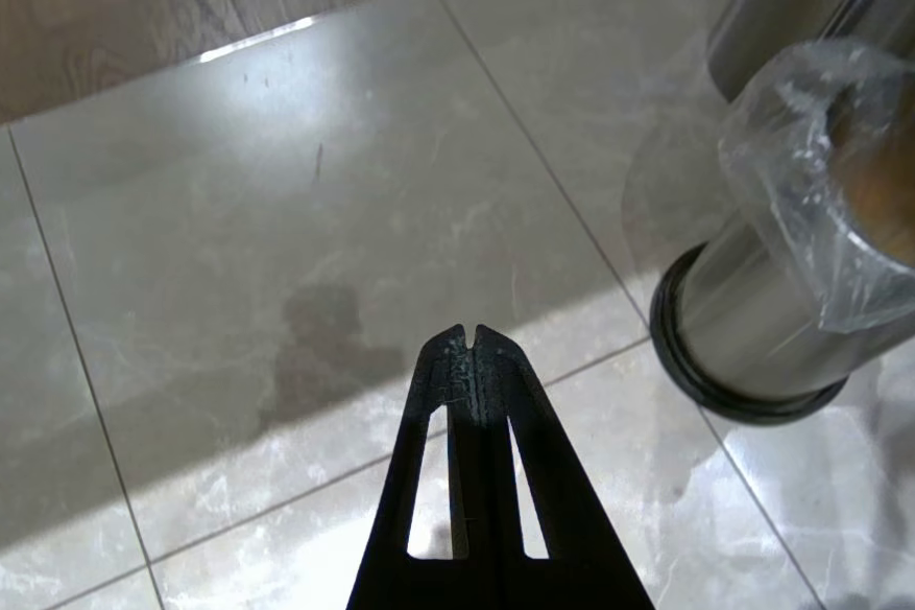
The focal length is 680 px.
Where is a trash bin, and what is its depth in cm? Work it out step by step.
Location: (895, 168)
Edges: (775, 59), (898, 344)
Size in the image = sqrt((898 - 775)^2 + (344 - 59)^2) = 310 px
True size: about 25.8 cm
Depth = focal length * true size / size in the image = 680 * 25.8 / 310 = 56.6 cm
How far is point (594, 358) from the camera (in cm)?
77.9
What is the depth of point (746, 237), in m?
0.62
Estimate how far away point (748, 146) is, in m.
0.55
